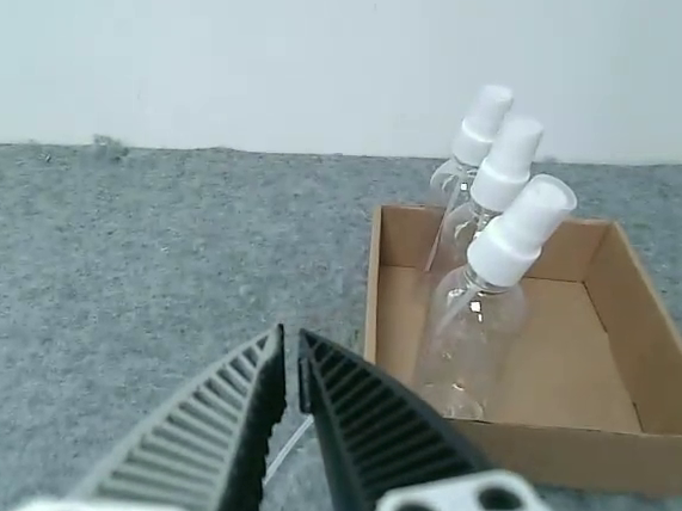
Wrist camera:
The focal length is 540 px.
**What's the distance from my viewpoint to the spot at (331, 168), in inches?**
It's roughly 16.5 inches from the lens.

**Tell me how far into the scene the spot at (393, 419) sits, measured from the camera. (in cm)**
Estimated at 9.5 centimeters.

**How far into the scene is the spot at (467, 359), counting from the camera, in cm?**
Depth: 23.9 centimeters.

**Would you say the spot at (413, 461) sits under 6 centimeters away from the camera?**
No.

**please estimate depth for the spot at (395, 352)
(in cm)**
Looks like 30.0 centimeters.

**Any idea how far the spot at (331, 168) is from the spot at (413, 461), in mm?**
Somewhere around 347 millimeters.

